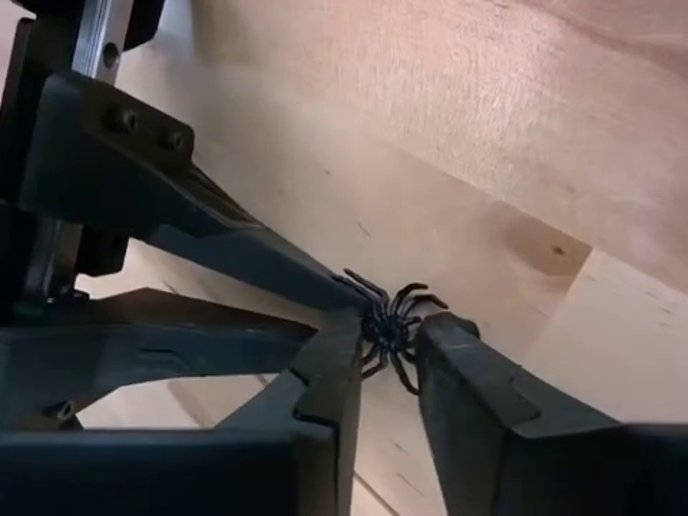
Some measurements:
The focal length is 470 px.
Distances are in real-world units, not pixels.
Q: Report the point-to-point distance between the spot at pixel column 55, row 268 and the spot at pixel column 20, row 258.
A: 7 millimeters.
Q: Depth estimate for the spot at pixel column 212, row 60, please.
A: 141 millimeters.
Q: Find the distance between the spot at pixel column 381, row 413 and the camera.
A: 119 millimeters.
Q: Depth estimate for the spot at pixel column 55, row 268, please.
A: 111 millimeters.
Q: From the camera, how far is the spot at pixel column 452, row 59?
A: 93 millimeters.
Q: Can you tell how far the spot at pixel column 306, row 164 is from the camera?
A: 123 millimeters.
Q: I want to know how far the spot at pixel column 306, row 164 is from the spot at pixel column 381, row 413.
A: 67 millimeters.
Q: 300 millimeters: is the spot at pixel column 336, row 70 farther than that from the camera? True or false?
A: False.
